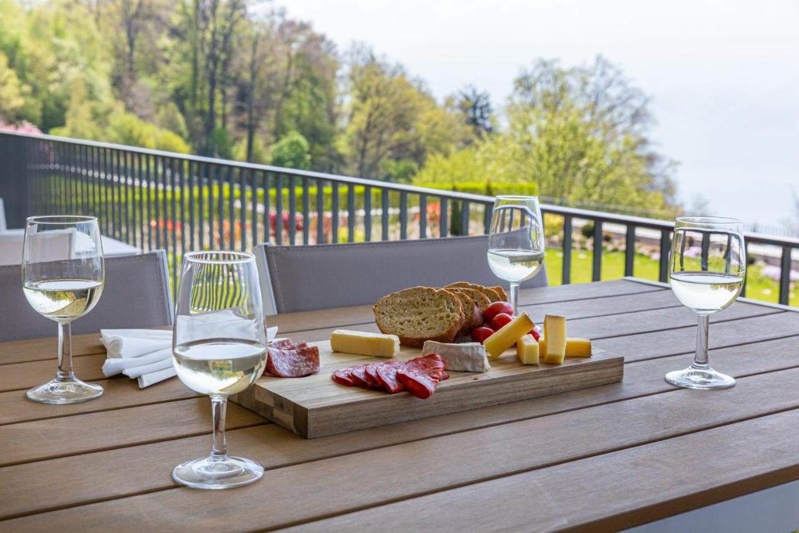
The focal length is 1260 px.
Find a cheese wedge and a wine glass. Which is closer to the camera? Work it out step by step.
Cheese wedge: at (364, 343), depth ≈ 127.3 cm
Wine glass: at (218, 352), depth ≈ 97.0 cm
Compare the depths: 97.0 < 127.3
Answer: wine glass
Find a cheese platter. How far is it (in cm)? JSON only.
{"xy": [422, 364], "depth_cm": 121.4}
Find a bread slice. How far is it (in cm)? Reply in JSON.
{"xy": [419, 315], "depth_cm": 134.6}
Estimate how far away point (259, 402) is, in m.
1.155
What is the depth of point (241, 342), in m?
0.971
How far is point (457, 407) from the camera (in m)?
1.185
